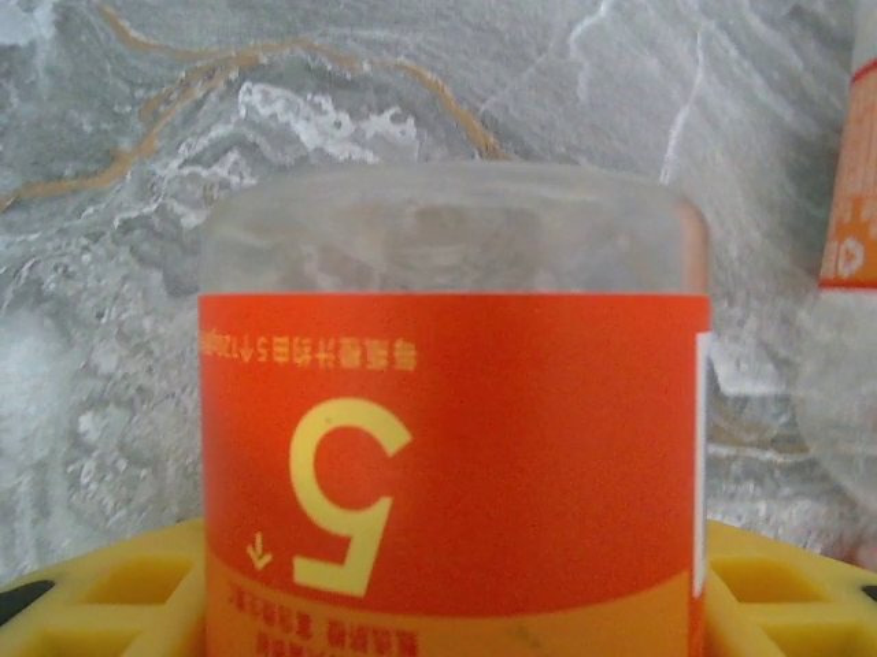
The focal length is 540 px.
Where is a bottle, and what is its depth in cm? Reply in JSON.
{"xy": [455, 349], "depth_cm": 4.8}
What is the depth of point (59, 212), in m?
0.094
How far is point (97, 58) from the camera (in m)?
0.096
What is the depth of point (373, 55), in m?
0.104
